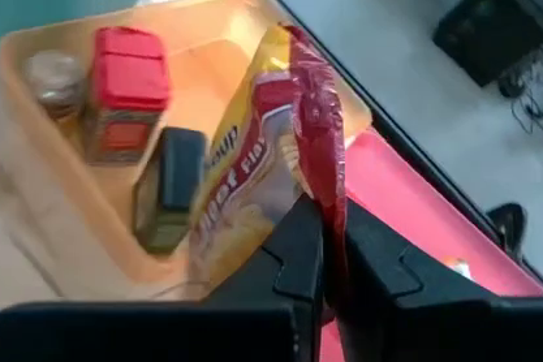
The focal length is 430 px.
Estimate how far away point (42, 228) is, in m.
0.280
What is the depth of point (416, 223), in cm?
42.0
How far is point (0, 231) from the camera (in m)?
0.268
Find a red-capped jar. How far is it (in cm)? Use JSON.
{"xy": [129, 76], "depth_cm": 27.6}
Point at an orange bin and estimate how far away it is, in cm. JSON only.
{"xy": [210, 27], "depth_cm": 43.1}
